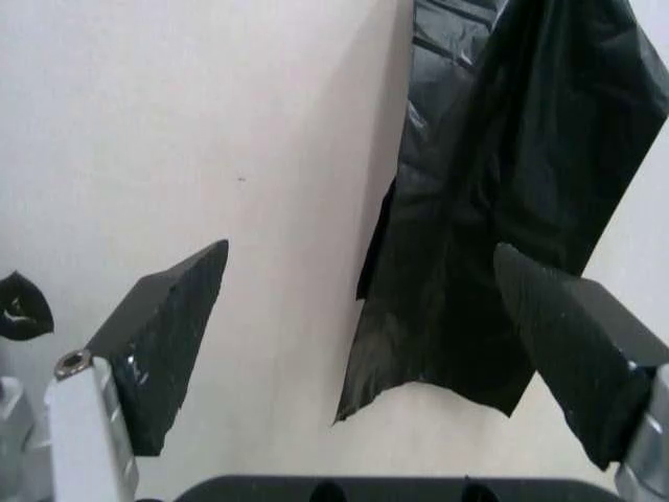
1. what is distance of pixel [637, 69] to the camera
Around 35.3 cm.
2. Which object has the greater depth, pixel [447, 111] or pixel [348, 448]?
It would be pixel [348, 448].
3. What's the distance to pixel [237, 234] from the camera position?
Around 41.2 cm.
